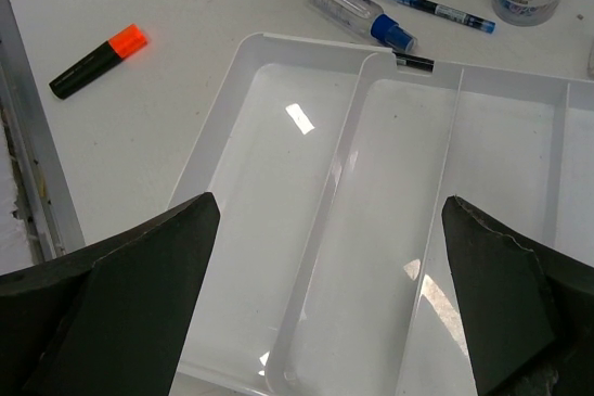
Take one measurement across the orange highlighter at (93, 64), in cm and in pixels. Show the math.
Real span ≈ 10.5 cm
Edges: (53, 92), (141, 33)
Apparent span = √((141 - 53)² + (92 - 33)²) = 106 px
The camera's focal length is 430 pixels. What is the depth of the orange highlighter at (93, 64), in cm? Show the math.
Distance from the camera = focal length · real span / apparent span = 430 · 10.5 / 106 = 42.6 cm
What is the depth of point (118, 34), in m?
0.441
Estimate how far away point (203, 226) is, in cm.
13.8
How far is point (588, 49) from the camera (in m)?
0.375
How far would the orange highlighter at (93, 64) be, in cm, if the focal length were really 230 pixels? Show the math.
Distance from the camera = focal length · real span / apparent span = 230 · 10.5 / 106 = 22.8 cm
